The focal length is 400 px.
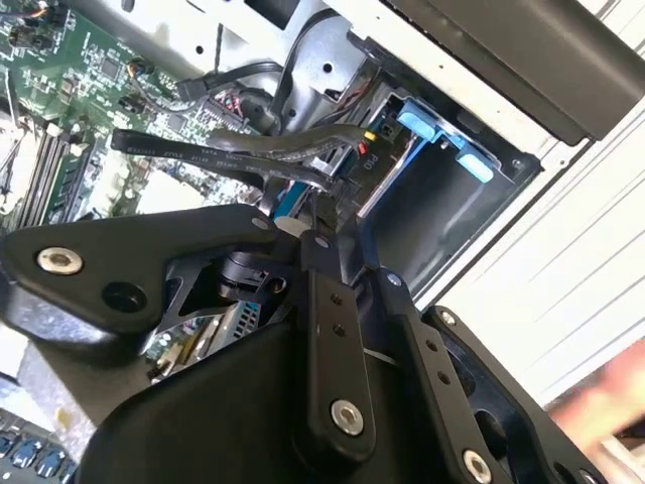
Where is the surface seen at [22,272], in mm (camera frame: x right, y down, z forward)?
(-47, 5, 62)

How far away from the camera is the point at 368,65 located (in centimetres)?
20.9

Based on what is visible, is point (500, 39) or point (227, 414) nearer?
point (227, 414)

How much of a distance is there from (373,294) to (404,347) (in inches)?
1.01

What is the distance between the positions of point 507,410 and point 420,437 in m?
0.03

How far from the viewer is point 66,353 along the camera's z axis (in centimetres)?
6.5

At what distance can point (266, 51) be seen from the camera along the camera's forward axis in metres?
0.21

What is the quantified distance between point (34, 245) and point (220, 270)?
4.6cm

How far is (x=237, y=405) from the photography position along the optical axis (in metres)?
0.07

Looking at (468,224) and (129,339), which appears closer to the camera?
(129,339)

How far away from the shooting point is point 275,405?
0.07 metres

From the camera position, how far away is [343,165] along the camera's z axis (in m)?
0.19

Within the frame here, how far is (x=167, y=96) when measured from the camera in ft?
0.99

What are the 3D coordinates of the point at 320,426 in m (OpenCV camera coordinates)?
(0.000, 0.028, 0.061)

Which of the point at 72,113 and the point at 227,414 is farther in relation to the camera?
the point at 72,113

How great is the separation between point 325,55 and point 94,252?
17.3cm

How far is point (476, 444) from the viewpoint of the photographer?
2.73 inches

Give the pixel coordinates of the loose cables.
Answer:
(253, 151)
